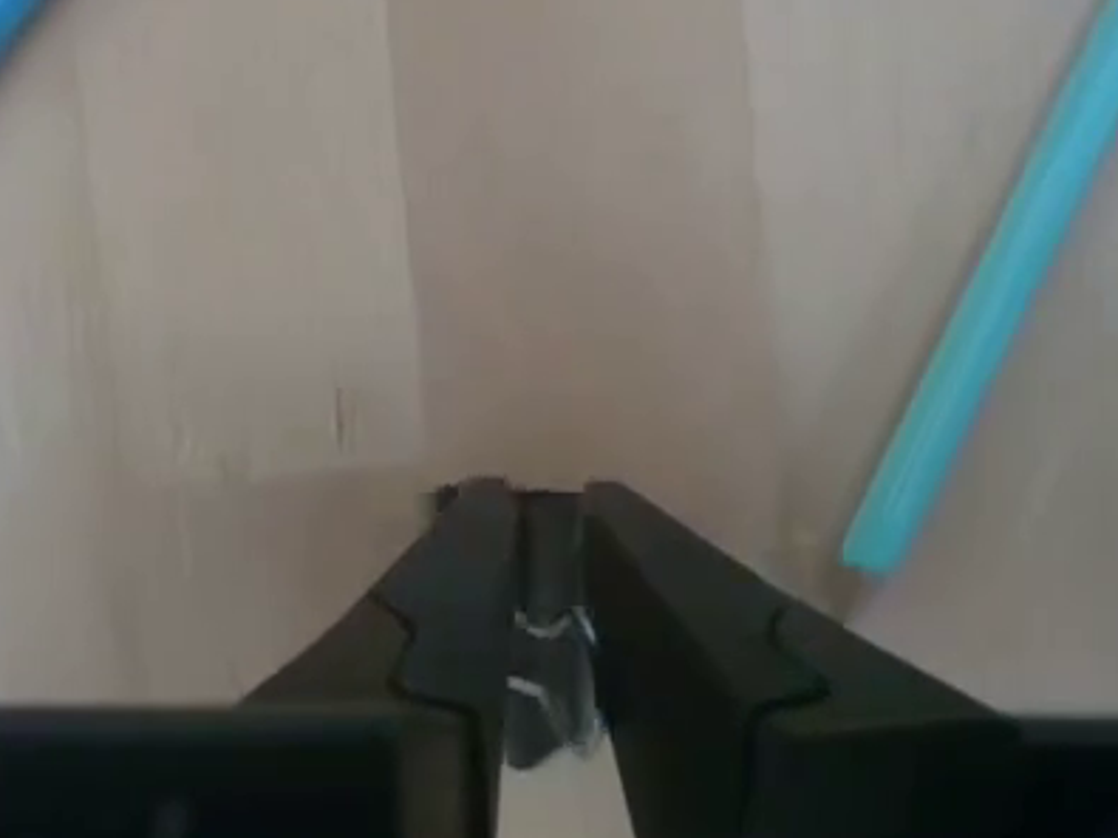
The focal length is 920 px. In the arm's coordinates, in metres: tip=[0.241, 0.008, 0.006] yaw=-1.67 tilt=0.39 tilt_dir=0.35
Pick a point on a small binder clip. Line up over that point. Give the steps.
Small binder clip: at (542, 644)
Going straight down, the gripper lands at: (551, 529)
Error right in the image ≈ -0.001 m
Error up in the image ≈ -0.015 m
Image right, in the arm's axes = (cos(yaw), sin(yaw)) = (cos(-1.67), sin(-1.67)) = (-0.099, -0.995)
Image up, in the arm's axes = (-sin(yaw), cos(yaw)) = (0.995, -0.099)
Move = error right × image right + error up × image up = -0.001 × (-0.099, -0.995) + (-0.015) × (0.995, -0.099) = (-0.015, 0.002) m
New position = tip + move = (0.241, 0.008) + (-0.015, 0.002) = (0.226, 0.010) m
Length of the move = √((-0.015)² + 0.002²) = 0.015 m
Lined up before moving (within 0.02 m)? 0.015 < 0.02, so yes
